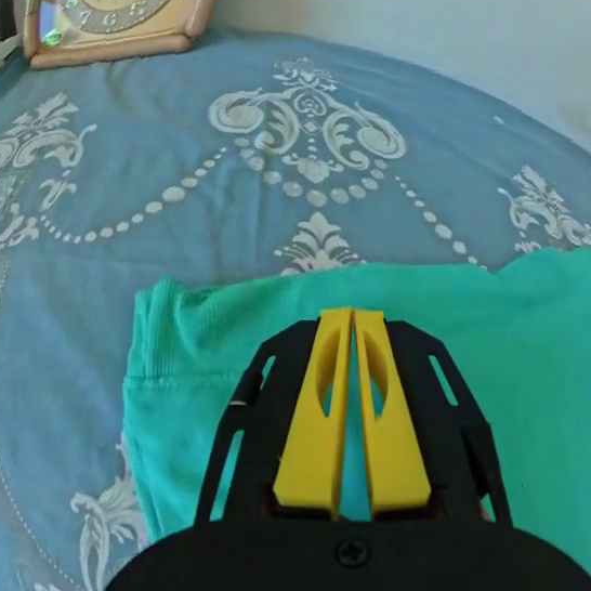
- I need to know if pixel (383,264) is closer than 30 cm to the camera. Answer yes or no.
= yes
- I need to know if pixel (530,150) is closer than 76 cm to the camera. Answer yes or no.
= yes
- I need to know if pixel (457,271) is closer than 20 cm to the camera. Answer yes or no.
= no
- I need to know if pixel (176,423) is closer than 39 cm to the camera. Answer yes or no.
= yes
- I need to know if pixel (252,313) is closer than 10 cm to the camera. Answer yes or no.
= no
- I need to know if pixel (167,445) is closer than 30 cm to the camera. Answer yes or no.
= yes
